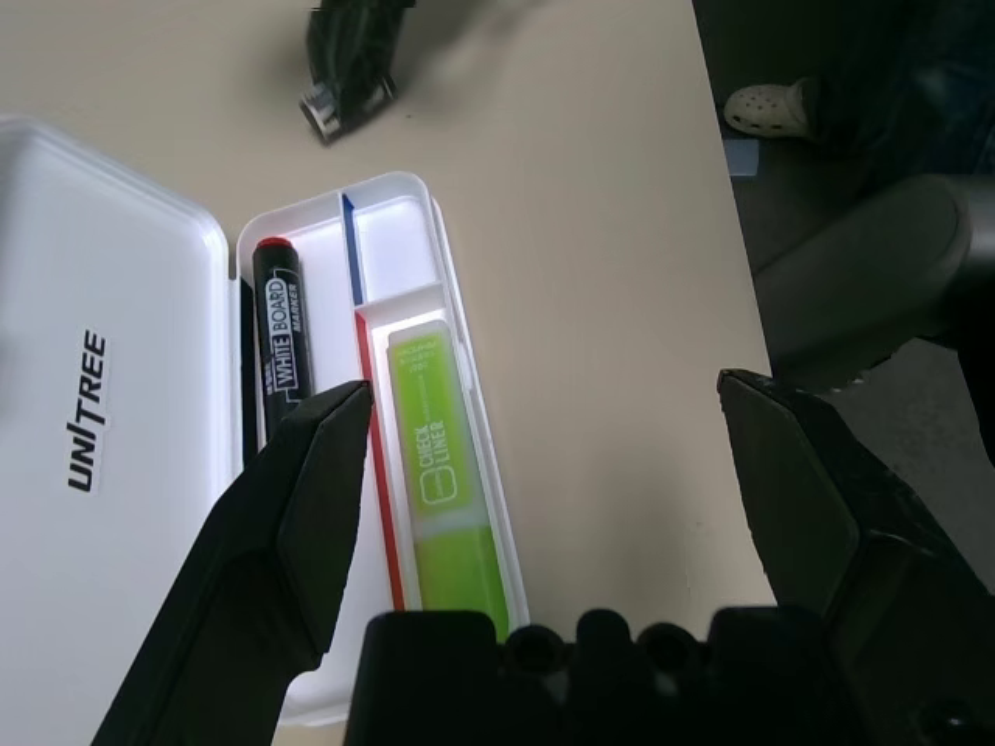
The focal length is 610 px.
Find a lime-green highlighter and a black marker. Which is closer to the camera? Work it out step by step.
Lime-green highlighter: at (442, 487), depth ≈ 20.2 cm
Black marker: at (282, 347), depth ≈ 23.1 cm
Depths: 20.2 < 23.1
Closer: lime-green highlighter
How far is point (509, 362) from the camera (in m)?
0.231
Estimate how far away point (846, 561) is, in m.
0.072
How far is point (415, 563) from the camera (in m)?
0.201
